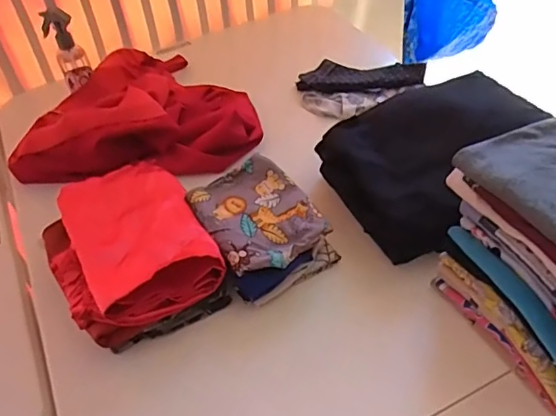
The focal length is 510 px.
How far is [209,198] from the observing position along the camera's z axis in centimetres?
71.1

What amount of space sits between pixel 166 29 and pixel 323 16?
39.6 centimetres

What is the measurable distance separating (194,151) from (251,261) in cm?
27.3

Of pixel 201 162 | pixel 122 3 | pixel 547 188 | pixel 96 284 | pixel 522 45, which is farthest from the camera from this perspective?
pixel 522 45

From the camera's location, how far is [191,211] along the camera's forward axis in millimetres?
681

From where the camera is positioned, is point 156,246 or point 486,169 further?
point 156,246

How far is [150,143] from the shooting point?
2.676 ft

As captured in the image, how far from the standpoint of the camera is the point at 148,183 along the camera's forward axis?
0.720 m

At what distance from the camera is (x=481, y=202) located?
0.532m

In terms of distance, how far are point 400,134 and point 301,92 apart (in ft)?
0.874

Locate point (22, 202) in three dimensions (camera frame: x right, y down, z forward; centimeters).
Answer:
(-41.5, -0.9, 83.6)

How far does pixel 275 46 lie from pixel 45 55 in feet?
1.716

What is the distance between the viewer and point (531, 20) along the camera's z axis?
99.59 inches

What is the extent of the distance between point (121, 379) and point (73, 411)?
62 mm

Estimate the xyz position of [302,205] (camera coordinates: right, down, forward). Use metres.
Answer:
(0.032, -0.003, 0.677)

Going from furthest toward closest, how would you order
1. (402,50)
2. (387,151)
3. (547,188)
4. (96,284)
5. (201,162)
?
1. (402,50)
2. (201,162)
3. (387,151)
4. (96,284)
5. (547,188)

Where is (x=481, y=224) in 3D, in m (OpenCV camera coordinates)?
(0.214, 0.017, 0.539)

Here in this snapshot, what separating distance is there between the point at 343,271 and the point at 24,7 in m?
0.794

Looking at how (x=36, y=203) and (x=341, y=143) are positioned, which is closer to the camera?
(x=341, y=143)

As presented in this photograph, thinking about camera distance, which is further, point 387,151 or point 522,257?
point 387,151

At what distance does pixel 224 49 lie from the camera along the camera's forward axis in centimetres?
121.1

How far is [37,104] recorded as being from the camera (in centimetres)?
103.0

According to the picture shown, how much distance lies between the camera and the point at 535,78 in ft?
6.593
